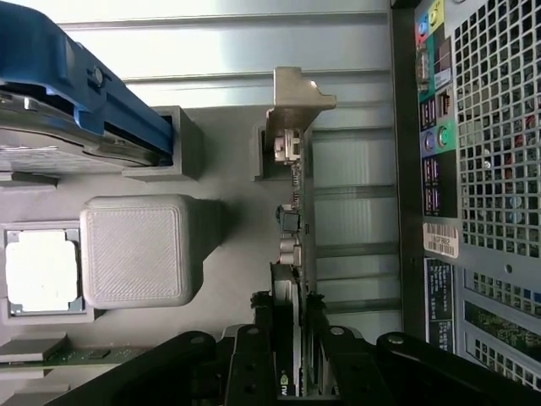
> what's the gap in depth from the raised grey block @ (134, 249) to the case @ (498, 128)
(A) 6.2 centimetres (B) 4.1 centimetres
A
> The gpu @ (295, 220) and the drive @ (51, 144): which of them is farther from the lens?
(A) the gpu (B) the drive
A
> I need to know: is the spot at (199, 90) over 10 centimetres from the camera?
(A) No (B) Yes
B
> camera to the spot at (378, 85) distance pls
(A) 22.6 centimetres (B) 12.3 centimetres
A
